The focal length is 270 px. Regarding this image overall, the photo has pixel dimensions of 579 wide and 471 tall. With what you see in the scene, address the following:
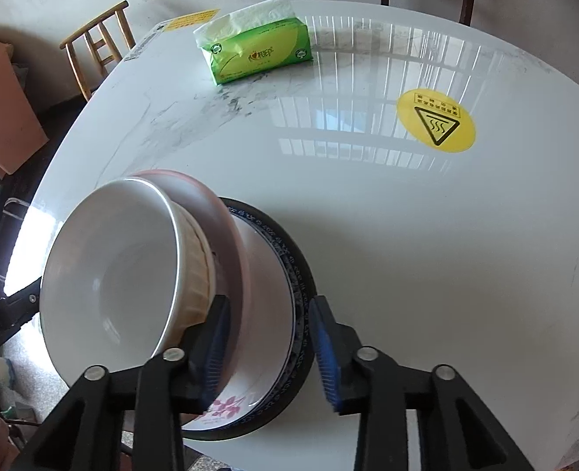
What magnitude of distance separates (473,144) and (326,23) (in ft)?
1.020

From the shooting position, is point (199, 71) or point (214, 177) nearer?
point (214, 177)

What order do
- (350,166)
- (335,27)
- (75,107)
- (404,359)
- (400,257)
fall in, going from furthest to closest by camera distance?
(75,107), (335,27), (350,166), (400,257), (404,359)

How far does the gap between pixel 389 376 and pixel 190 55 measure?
0.508m

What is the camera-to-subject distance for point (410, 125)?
0.258m

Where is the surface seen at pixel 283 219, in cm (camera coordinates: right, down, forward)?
(-0.5, -1.4, 24.0)

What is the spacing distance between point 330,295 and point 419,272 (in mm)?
79

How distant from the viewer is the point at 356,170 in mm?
249

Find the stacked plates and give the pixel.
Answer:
(269, 322)

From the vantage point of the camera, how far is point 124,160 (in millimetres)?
306

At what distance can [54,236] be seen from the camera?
28.6 centimetres

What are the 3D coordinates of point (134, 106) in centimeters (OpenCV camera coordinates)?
(-24.6, -20.9, 34.8)

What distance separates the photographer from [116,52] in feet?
2.765

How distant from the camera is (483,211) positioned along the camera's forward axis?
21.2 centimetres

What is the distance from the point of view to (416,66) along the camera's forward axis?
288mm

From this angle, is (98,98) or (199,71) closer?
(199,71)

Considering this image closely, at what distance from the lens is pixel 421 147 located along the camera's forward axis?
24.7 cm

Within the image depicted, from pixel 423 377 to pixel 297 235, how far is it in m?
0.173
